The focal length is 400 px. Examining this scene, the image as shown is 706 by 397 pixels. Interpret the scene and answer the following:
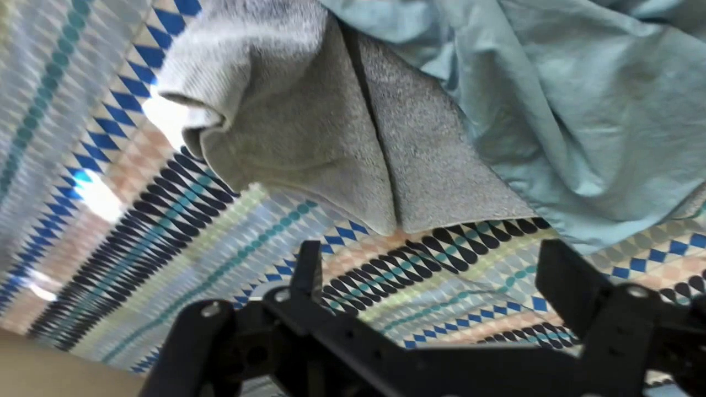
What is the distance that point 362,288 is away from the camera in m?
0.66

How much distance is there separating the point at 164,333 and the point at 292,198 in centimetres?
53.0

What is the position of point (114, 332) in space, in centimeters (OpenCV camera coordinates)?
(-52.3, 28.6, 87.8)

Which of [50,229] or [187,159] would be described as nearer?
[187,159]

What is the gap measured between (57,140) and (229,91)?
35.8 cm

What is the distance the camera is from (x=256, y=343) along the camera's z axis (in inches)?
4.44

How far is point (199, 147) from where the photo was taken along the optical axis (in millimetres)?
350

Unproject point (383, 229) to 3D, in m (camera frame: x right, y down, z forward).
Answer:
(0.034, 0.035, 0.501)

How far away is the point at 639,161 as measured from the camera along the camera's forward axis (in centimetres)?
36.8

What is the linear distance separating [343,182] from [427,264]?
0.21m

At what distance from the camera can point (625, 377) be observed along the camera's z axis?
0.247 ft

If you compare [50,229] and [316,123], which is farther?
[50,229]

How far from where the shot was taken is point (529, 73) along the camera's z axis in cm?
31.7

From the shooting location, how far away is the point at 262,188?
0.53m

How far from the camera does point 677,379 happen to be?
11.4 centimetres

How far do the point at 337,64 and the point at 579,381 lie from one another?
32.7 cm

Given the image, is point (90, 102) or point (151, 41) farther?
point (90, 102)

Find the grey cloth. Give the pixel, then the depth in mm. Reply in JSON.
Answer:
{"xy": [309, 127], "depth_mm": 397}
